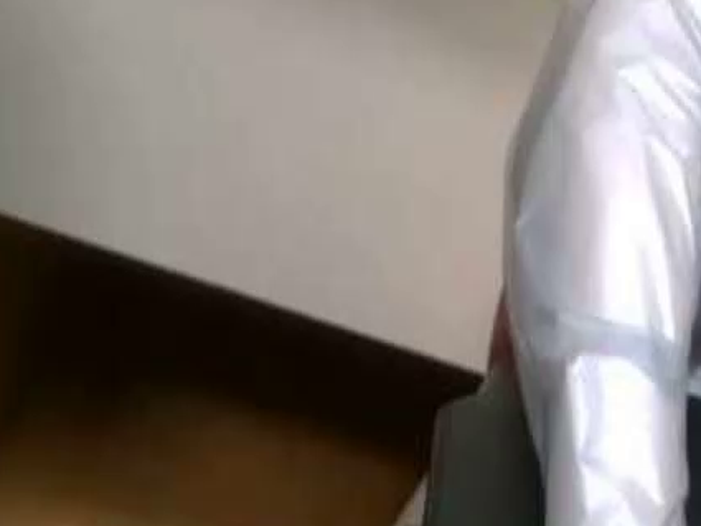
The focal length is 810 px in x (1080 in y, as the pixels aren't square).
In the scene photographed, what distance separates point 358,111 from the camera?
12.09 inches

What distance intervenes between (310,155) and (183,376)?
361mm

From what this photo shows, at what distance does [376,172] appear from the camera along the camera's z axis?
316 mm

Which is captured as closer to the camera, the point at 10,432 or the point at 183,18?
the point at 183,18

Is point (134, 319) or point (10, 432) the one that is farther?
point (134, 319)

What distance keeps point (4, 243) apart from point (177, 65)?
25.1 centimetres

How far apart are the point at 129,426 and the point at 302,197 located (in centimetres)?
32.6

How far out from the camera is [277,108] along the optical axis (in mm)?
311

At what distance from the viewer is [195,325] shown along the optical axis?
692mm

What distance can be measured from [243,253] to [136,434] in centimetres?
29.5

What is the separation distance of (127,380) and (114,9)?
0.362 metres

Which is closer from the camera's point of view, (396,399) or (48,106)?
(48,106)

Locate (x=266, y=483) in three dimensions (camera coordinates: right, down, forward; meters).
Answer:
(-0.059, 0.120, 0.591)

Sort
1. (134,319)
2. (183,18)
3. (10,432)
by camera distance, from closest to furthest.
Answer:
(183,18) → (10,432) → (134,319)

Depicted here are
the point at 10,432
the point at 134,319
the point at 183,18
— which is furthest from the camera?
the point at 134,319

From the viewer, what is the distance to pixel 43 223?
34.6 centimetres

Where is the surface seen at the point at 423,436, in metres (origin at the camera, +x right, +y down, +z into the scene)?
(0.060, 0.107, 0.659)

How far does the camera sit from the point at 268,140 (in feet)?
1.041

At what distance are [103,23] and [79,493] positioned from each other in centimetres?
31.5

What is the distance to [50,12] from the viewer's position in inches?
12.19

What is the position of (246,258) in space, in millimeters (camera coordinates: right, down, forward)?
(-40, -1, 339)

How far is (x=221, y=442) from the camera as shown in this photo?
2.000 ft

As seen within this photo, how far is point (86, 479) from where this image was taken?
563mm
